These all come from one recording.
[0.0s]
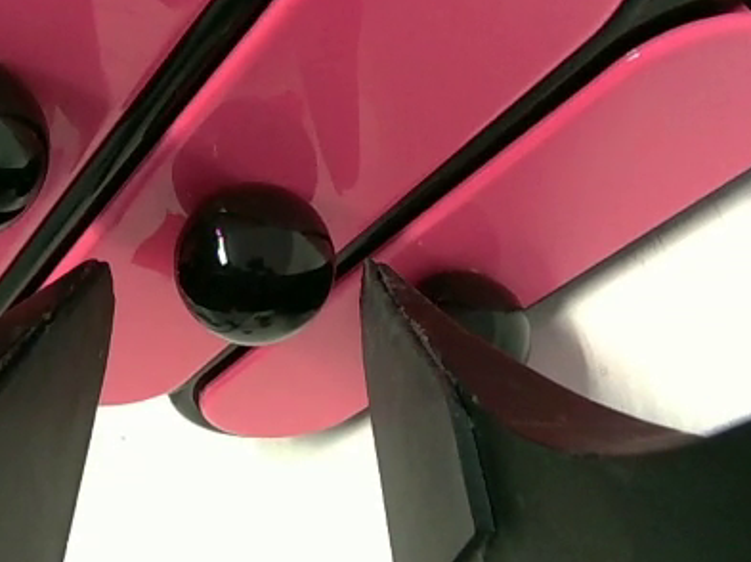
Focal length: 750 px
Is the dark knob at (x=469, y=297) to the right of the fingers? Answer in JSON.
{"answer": true}
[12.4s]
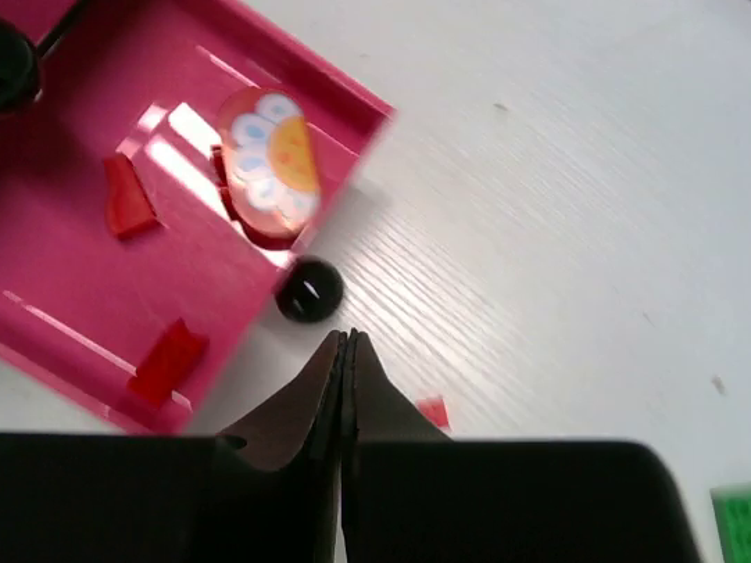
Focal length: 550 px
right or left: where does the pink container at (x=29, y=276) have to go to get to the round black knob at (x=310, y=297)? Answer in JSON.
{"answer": "right"}
